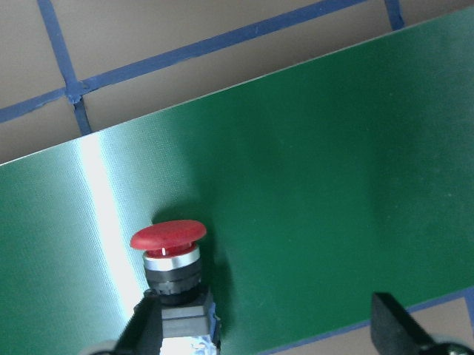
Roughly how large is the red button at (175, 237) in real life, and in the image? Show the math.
Real size ≈ 3.9 cm
Endpoints: (132, 246), (206, 231)
Apparent size = sqrt((206 - 132)^2 + (246 - 231)^2) = 76 px
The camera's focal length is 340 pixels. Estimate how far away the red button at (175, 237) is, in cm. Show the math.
Distance = focal length * real size / apparent size = 340 * 3.9 / 76 = 17.4 cm
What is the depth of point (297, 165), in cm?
19.2
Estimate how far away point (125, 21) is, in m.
0.252
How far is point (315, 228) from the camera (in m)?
0.194
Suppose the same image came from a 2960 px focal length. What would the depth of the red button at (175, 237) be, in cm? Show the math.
Distance = focal length * real size / apparent size = 2960 * 3.9 / 76 = 151.9 cm
